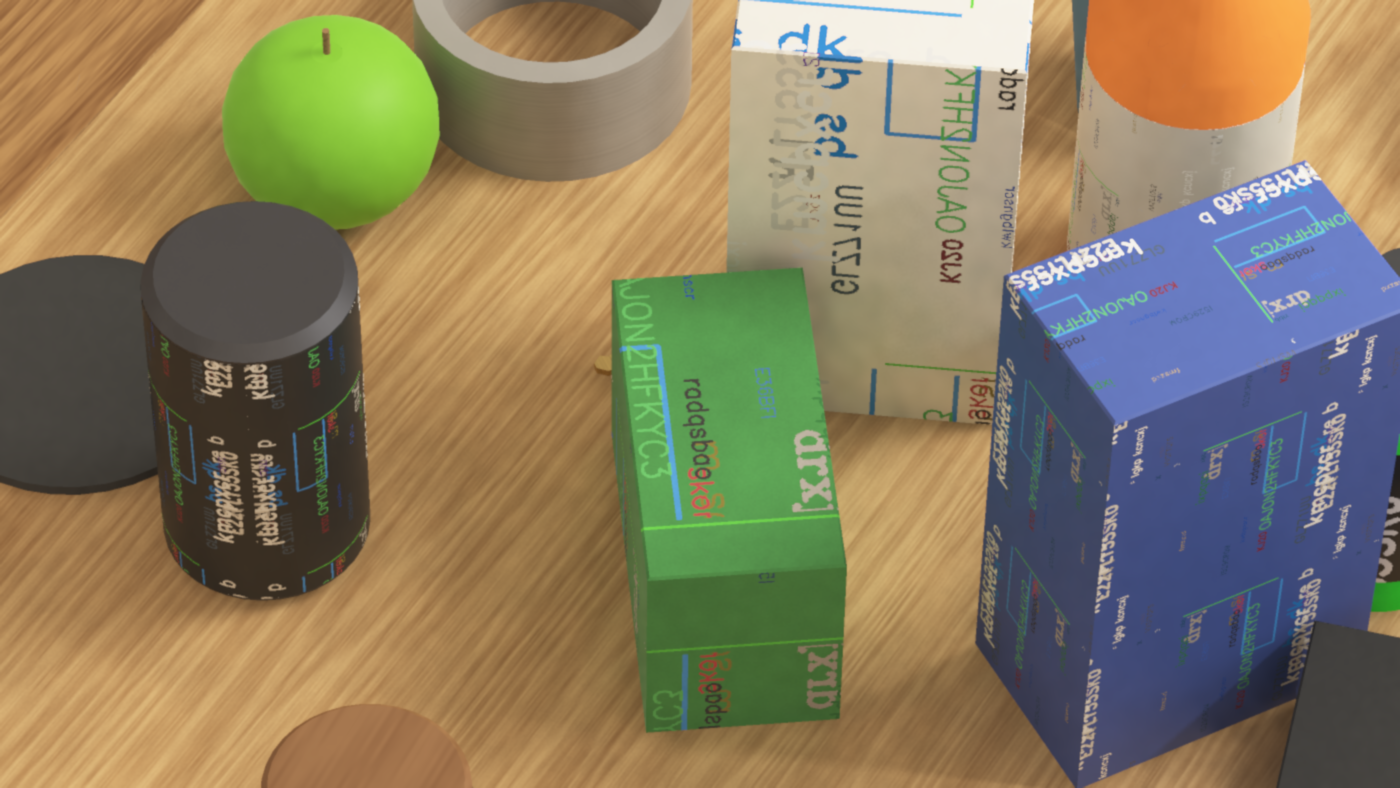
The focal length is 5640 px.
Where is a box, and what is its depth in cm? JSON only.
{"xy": [1186, 468], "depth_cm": 163.8}
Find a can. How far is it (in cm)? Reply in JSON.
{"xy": [257, 399], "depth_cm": 170.3}
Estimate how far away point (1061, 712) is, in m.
1.72
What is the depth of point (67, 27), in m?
3.18
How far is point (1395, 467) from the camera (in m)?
1.73
